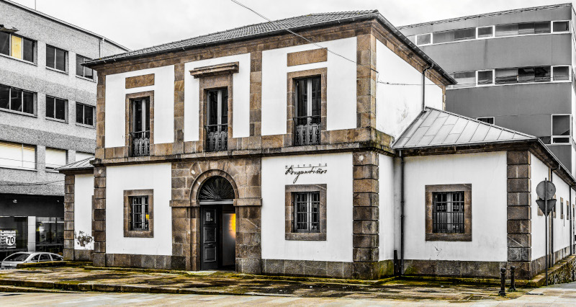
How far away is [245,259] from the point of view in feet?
71.2

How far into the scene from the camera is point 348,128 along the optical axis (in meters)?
20.2

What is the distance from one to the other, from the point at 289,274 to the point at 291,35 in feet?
26.0

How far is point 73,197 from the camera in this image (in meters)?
28.1

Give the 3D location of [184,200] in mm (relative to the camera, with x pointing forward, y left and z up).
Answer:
(22891, 3731, -1703)

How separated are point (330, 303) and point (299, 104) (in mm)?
8557

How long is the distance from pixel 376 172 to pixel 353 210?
142 cm

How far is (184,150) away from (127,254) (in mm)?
4693

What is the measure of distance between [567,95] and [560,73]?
1401mm

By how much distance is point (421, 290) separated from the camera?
17281mm

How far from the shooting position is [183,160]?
23.1 metres

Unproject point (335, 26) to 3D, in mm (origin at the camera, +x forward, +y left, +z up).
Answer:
(20375, -1539, 4085)

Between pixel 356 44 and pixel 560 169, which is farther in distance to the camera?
pixel 560 169

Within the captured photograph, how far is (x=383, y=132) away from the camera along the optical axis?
2088 cm

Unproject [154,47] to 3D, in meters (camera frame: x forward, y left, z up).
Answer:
(25.41, 5.35, 4.23)

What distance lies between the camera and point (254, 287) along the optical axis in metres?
18.2

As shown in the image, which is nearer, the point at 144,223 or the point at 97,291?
the point at 97,291

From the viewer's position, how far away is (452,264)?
20062 mm

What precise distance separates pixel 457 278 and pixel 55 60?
28.5m

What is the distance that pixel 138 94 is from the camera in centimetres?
2447
